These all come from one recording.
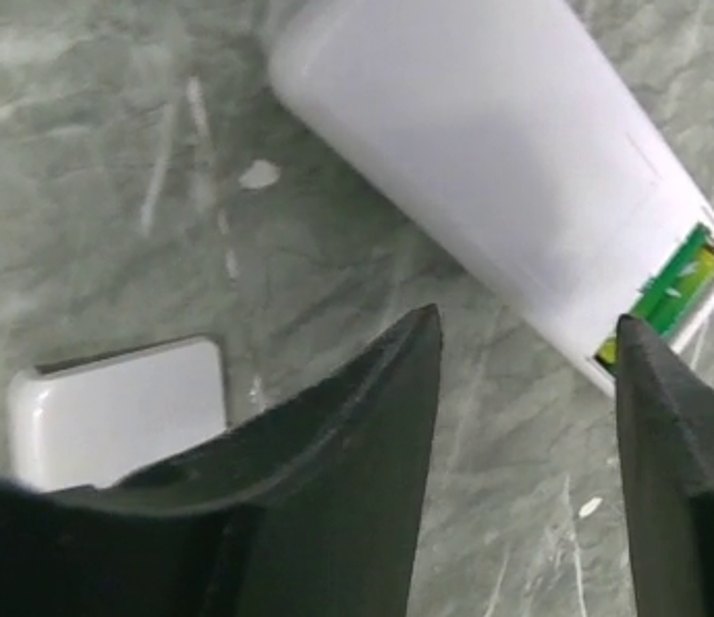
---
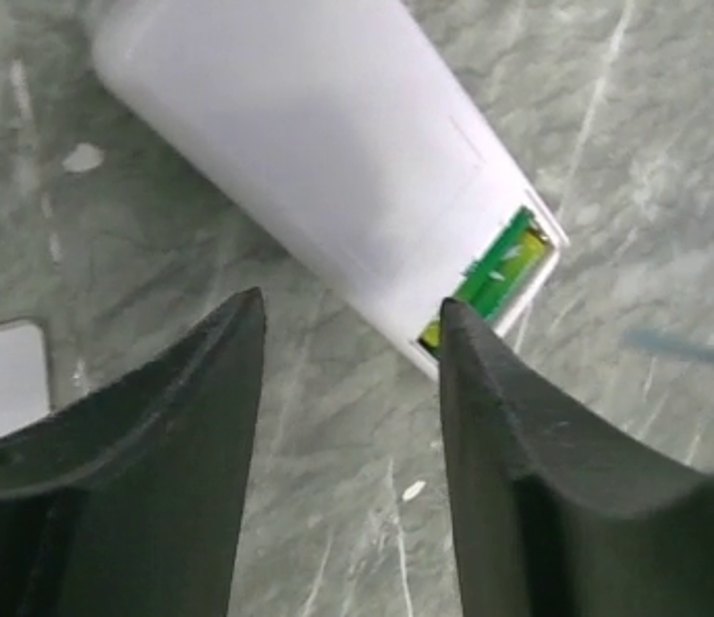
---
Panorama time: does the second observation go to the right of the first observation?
yes
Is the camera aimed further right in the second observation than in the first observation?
yes
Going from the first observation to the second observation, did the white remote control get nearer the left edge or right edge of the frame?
left edge
